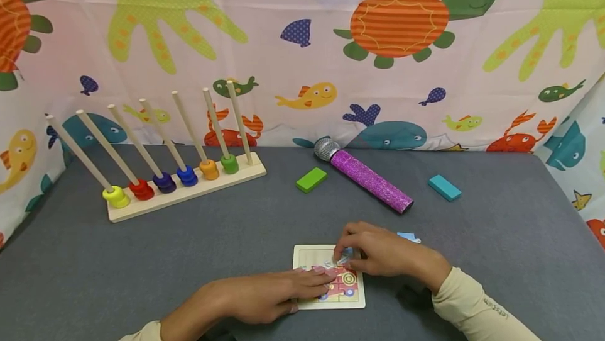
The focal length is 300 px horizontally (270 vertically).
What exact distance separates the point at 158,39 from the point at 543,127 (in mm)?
768

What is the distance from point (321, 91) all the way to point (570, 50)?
438mm

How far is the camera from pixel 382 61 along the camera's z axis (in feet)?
1.67

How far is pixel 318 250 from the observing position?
1.669ft

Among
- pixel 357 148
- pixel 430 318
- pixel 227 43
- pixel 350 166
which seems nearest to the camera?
pixel 430 318

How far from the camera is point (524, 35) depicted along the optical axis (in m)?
0.45

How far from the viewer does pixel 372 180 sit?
1.865ft

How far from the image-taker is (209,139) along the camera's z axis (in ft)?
2.29

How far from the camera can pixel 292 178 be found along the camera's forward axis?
2.013 ft

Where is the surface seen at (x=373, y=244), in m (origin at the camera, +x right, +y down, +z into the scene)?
(0.100, 0.115, 0.419)

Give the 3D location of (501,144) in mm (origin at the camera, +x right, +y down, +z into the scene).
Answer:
(454, -66, 650)

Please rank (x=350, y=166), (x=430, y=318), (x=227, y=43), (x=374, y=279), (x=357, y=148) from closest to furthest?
1. (x=430, y=318)
2. (x=374, y=279)
3. (x=227, y=43)
4. (x=350, y=166)
5. (x=357, y=148)

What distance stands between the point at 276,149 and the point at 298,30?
0.924 feet

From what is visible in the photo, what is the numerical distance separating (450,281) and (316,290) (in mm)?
186

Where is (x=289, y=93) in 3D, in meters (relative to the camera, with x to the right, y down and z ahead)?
(-0.023, -0.160, 0.580)

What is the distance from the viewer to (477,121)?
0.59 meters

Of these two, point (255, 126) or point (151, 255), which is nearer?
point (151, 255)

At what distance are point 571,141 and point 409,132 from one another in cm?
37.4

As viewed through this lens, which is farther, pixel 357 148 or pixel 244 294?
pixel 357 148

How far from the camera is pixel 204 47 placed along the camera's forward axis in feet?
1.73

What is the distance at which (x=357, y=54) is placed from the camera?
509 mm

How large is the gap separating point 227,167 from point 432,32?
448 mm

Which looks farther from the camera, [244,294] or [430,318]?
[430,318]
